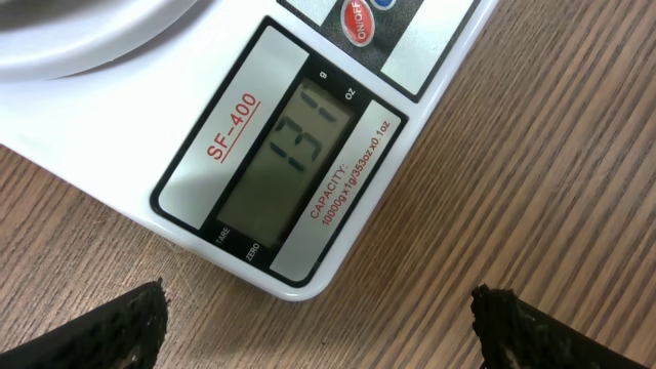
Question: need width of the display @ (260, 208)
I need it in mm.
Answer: Close to 19 millimeters.

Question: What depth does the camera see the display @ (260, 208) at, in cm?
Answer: Maybe 10.4 centimeters.

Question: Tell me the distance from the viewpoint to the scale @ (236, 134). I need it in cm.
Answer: Estimated at 10.1 centimeters.

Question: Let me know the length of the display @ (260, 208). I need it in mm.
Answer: Approximately 51 millimeters.

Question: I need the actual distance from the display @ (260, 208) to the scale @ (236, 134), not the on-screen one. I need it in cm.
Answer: Roughly 2.4 centimeters.

